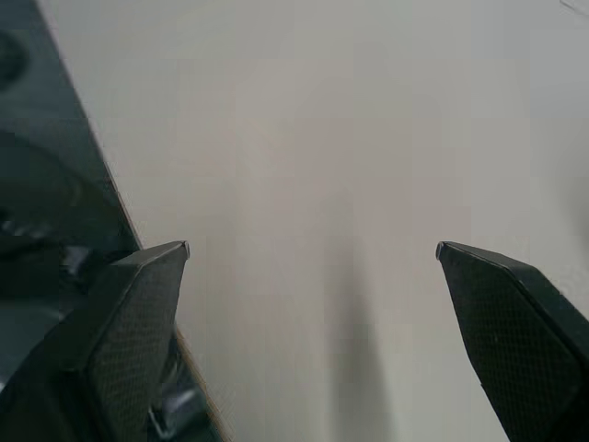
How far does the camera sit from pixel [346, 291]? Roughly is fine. The camera is 0.15 m from pixel [346, 291].
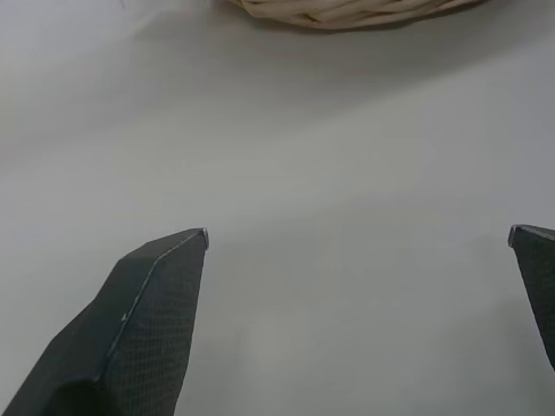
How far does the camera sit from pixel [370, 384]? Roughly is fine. The camera is 0.10 m from pixel [370, 384].
